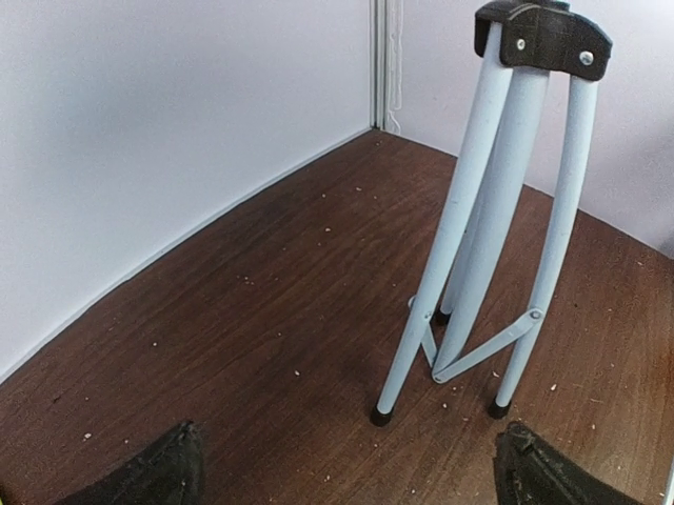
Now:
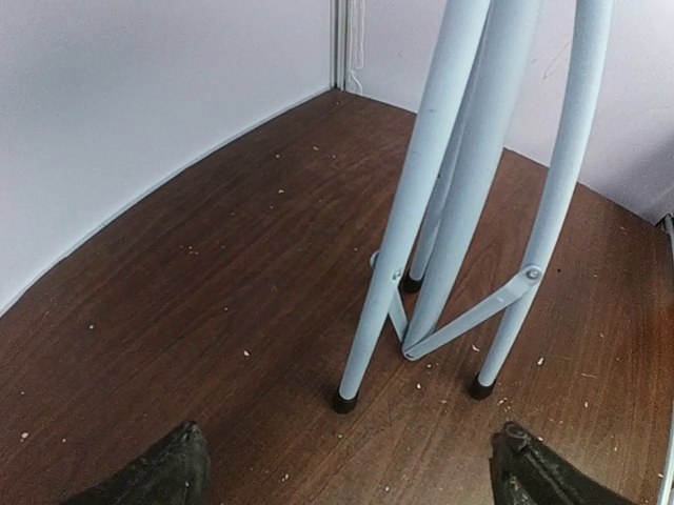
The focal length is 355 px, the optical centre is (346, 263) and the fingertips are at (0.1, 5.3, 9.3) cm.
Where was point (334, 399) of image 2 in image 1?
[372, 413]
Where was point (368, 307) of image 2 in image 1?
[404, 340]
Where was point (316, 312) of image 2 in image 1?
[359, 340]
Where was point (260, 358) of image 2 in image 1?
[309, 377]
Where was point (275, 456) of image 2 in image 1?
[319, 460]
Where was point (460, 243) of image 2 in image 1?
[479, 289]
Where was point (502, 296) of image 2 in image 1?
[512, 331]
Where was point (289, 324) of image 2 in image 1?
[334, 349]
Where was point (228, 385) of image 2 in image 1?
[280, 399]
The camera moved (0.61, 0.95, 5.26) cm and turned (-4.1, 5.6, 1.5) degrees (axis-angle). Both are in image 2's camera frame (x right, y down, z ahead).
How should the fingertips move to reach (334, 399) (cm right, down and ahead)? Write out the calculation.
In image 1: (372, 413)
Lens distortion: too large to triangulate
Estimated depth ≈ 26.6 cm
Right of the camera ≈ -0.9 cm
Down from the camera ≈ 10.7 cm
From the fingertips = (right, down, depth) - fingertips = (-0.9, 10.7, 26.6) - (0.1, 5.3, 9.3) = (-1.0, 5.4, 17.3) cm
Would the fingertips close on that exact spot? no
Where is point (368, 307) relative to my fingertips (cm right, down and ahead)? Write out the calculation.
In image 1: (404, 340)
Lens distortion: small
Corrected for the turn = (404, 340) rotated by (4.1, -5.6, -1.5) degrees = (370, 312)
Shift in y = 312 - 307 = 5 px, too small to triangulate
Estimated depth ≈ 18.2 cm
Right of the camera = (x - centre x) × depth / focal length = (368 - 346) × 18.2 / 355 = 1.1 cm
Down from the camera = (y - centre y) × depth / focal length = (307 - 263) × 18.2 / 355 = 2.3 cm
From the fingertips = (right, down, depth) - fingertips = (1.1, 2.3, 18.2) - (0.1, 5.3, 9.3) = (1.0, -3.0, 8.9) cm
Would the fingertips close on that exact spot? no
